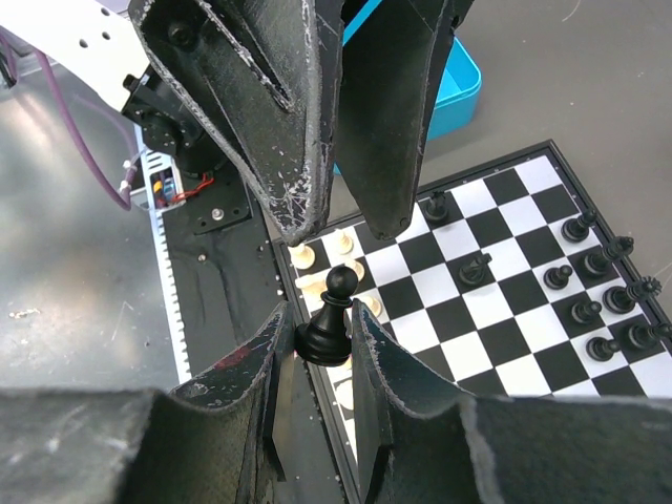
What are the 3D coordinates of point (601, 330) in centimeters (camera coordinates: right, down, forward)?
(23.6, 6.7, 36.3)

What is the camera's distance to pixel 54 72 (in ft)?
1.970

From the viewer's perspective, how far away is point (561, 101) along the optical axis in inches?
18.52

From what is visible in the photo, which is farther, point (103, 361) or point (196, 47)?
point (103, 361)

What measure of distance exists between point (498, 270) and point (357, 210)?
0.501 feet

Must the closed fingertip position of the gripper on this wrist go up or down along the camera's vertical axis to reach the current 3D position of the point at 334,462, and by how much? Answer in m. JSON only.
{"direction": "down", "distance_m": 0.169}

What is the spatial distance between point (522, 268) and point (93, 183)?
51.3 cm

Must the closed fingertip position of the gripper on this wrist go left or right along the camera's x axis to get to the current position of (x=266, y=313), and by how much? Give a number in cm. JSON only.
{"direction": "left", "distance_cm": 6.9}

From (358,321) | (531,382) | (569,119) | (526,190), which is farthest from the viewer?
(569,119)

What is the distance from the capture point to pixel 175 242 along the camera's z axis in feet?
1.543

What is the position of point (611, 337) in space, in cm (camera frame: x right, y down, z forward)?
(24.4, 7.3, 36.0)

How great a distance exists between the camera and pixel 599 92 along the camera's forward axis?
18.40 inches

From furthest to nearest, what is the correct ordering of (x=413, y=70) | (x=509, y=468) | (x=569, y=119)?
(x=569, y=119) → (x=413, y=70) → (x=509, y=468)

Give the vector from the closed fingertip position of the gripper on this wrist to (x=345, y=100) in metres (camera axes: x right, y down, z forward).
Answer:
(0.008, -0.081, 0.011)

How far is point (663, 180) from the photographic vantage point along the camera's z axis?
1.388 ft

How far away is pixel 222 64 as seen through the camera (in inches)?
4.72

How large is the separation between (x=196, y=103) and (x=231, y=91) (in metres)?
0.011

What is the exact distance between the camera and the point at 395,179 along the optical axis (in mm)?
151

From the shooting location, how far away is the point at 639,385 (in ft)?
1.130

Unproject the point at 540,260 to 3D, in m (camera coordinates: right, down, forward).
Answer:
(0.195, 0.005, 0.391)

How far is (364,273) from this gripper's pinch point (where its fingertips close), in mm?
263

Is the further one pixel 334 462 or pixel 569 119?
pixel 569 119

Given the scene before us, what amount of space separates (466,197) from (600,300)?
155mm

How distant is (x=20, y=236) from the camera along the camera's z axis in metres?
0.506

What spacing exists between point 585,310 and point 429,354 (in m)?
0.138

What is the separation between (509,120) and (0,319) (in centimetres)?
63.0

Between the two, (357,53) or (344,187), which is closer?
(357,53)
